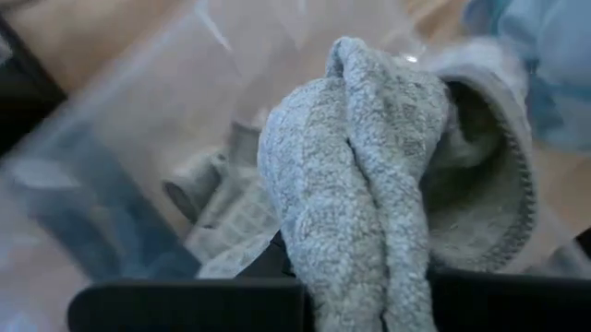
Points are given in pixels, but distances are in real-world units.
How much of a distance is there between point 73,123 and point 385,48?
0.916ft

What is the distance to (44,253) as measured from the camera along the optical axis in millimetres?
272

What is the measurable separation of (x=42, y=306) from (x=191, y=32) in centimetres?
29.2

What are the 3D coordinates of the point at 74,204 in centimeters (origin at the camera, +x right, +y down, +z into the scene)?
(-20.0, 3.2, 26.6)

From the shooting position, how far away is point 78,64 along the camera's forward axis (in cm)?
25.7

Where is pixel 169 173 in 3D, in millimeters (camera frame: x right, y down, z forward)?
(-115, 5, 267)

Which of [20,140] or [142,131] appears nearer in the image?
[20,140]

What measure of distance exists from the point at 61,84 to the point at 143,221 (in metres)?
0.140

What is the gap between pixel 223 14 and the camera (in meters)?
0.250

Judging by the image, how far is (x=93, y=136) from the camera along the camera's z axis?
0.866 feet

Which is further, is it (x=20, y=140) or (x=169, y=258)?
(x=169, y=258)

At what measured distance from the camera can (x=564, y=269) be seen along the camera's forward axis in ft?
0.879

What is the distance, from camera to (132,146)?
26.5cm

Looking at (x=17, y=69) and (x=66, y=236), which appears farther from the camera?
(x=66, y=236)

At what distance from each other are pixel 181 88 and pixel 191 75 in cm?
1.5

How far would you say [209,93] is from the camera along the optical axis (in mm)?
258

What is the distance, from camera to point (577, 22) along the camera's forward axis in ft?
0.616
